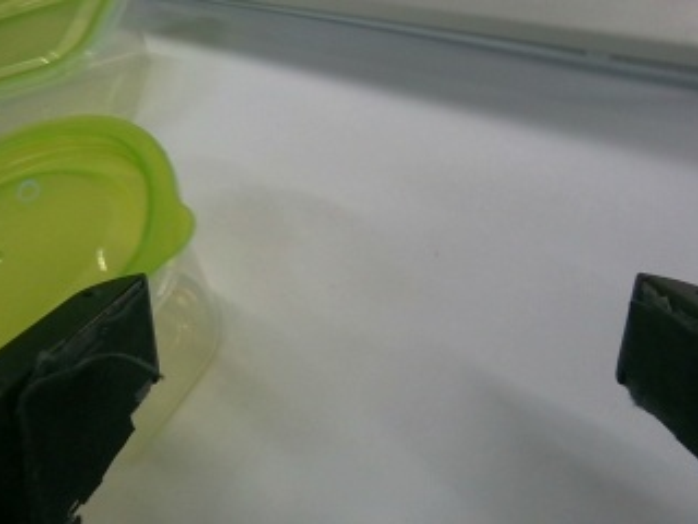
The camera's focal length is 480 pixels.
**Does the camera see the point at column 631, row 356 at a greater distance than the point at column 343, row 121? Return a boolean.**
False

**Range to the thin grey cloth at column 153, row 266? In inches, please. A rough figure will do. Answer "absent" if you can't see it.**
absent

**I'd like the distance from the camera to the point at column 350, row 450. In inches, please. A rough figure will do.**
5

